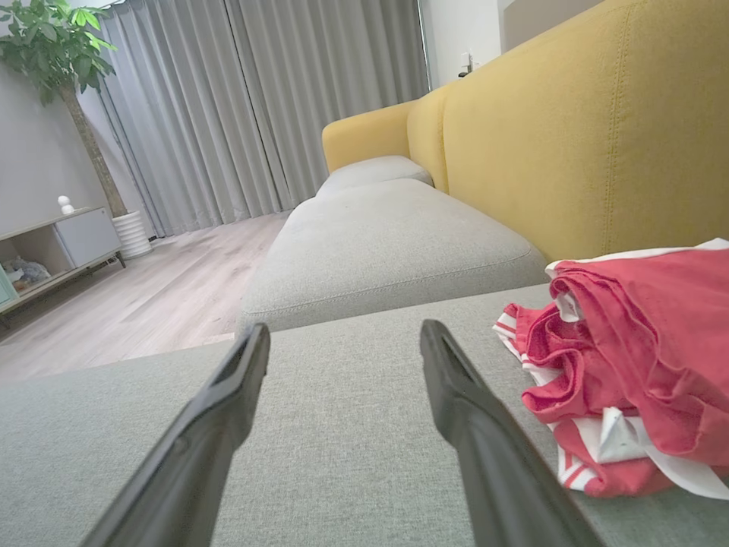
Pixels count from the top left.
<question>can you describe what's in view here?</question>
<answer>the view is from on top of a grey sofa seat with a yellow backrest, with a crumpled bundle of red and white fabric on the right and two gripper fingers in front. further back there's a light wood floor, long grey curtains, a tall potted plant and a low cabinet.</answer>
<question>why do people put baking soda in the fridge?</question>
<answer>it helps soak up bad smells.</answer>
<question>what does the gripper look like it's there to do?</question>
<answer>it looks like it's about to pick up or tidy the cloth lying on the sofa.</answer>
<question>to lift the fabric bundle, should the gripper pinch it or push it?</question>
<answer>pinch</answer>
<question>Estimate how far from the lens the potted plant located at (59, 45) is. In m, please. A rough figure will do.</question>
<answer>About 2.5 metres.</answer>
